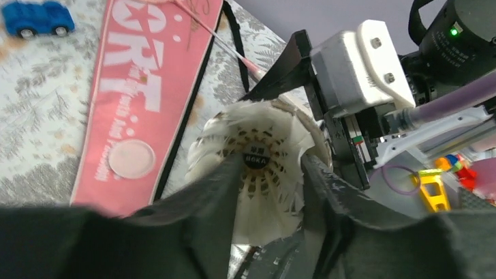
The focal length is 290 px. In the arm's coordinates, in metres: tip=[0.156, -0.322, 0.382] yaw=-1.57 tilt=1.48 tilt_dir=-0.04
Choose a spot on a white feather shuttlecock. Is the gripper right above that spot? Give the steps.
White feather shuttlecock: at (259, 181)
Going straight down, the gripper lands at: (269, 160)
Gap right in the image: about -0.001 m
Gap up in the image: about -0.009 m
Image right, in the arm's axes = (cos(yaw), sin(yaw)) = (cos(-1.57), sin(-1.57)) = (0.001, -1.000)
Image up, in the arm's axes = (-sin(yaw), cos(yaw)) = (1.000, 0.001)
Move = gap right * image right + gap up * image up = -0.001 * (0.001, -1.000) + (-0.009) * (1.000, 0.001) = (-0.009, 0.001) m
Target = tip + move = (0.156, -0.322) + (-0.009, 0.001) = (0.147, -0.321) m
Distance to move = sqrt((-0.009)^2 + 0.001^2) = 0.009 m
Lined up (within 0.02 m)? 0.009 < 0.02, so yes
